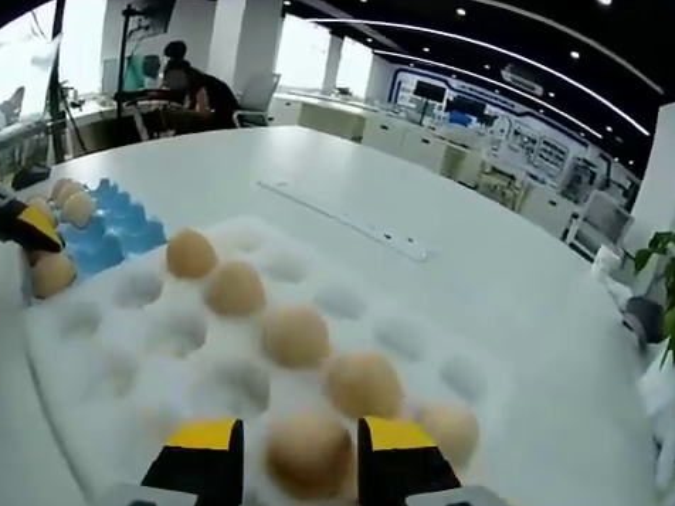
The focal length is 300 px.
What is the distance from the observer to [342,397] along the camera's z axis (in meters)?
0.141

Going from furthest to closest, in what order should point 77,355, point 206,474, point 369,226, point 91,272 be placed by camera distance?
point 369,226 > point 91,272 > point 77,355 > point 206,474

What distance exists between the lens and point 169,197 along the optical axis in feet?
1.209

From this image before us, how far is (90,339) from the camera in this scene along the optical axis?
0.129 meters

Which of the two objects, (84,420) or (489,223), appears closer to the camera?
(84,420)

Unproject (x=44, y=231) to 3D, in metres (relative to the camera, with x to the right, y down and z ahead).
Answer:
(-0.215, -0.023, 0.143)

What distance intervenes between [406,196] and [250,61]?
412.8 cm

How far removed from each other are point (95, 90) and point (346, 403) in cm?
465.3

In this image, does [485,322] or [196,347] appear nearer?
[196,347]

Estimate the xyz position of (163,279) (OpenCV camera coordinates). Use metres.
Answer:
(-0.122, 0.017, 0.186)

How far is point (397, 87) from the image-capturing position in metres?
6.545

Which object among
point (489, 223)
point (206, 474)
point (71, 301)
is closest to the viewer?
point (206, 474)

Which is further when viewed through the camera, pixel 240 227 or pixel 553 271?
pixel 553 271

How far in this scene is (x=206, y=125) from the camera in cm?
182.4

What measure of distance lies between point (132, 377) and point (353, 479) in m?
0.124

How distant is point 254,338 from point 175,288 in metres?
0.070

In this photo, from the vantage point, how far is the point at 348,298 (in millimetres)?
219

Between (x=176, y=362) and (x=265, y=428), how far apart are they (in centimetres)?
6.2

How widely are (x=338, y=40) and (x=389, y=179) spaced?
6.586 metres

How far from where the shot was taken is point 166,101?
1773 millimetres

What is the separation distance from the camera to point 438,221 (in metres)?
0.501

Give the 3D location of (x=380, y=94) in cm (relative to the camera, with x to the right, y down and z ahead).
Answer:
(113.7, -384.7, 649.3)

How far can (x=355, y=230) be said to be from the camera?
39.1 centimetres
